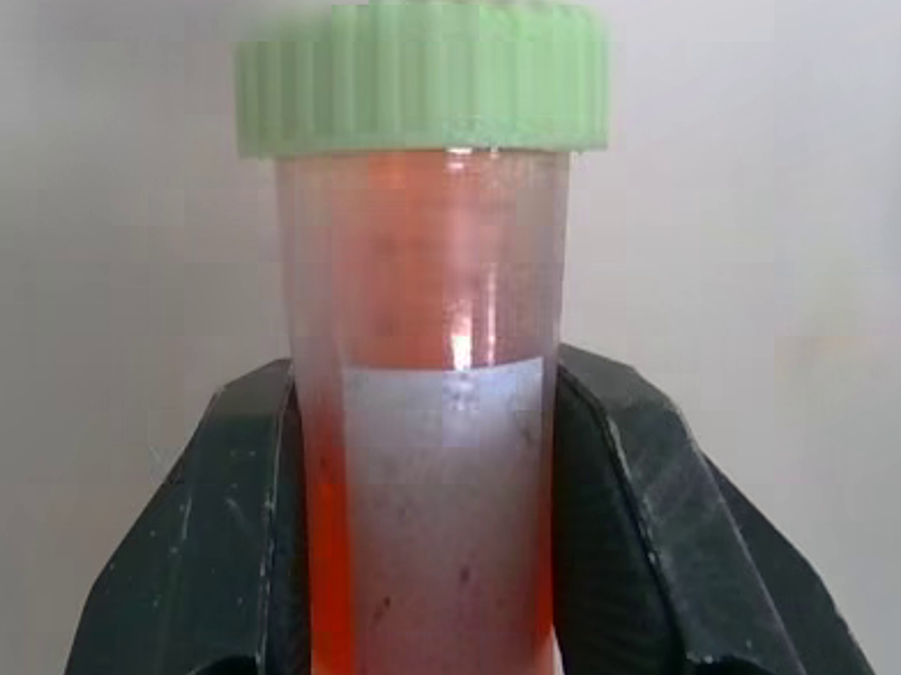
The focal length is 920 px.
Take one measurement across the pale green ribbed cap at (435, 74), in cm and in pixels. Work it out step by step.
True span ~ 3.2 cm
Endpoints: (237, 78), (606, 72)
Span in the image = sqrt((606 - 237)**2 + (78 - 72)**2) = 369 px
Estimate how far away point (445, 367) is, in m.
0.075
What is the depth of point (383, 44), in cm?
7.0
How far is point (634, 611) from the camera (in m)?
0.064
